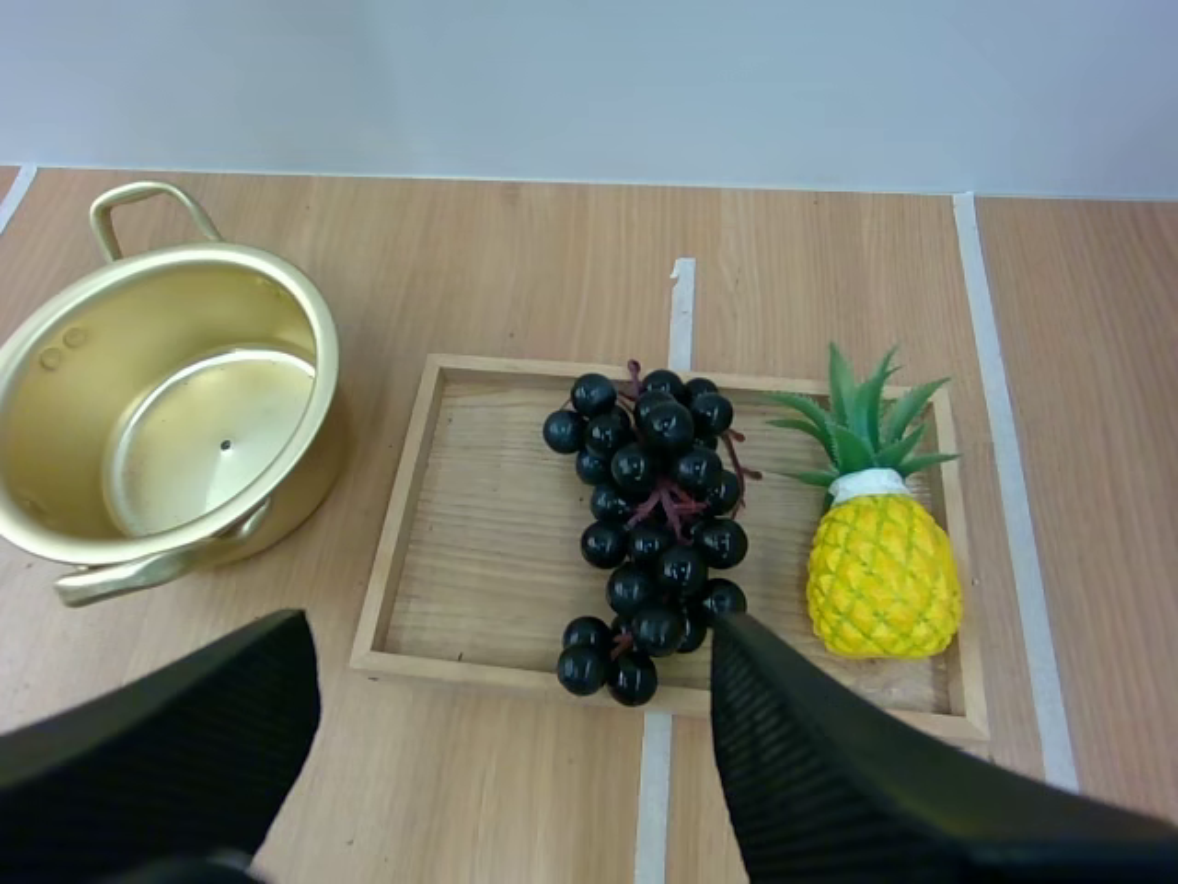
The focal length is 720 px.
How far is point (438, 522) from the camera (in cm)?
34.9
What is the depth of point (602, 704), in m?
0.308
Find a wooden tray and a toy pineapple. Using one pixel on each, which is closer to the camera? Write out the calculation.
Wooden tray: at (481, 581), depth ~ 33.4 cm
Toy pineapple: at (880, 588), depth ~ 26.6 cm
Depths: 26.6 < 33.4
Closer: toy pineapple
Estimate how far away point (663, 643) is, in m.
0.274
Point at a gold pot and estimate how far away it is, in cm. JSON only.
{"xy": [170, 441], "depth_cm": 37.9}
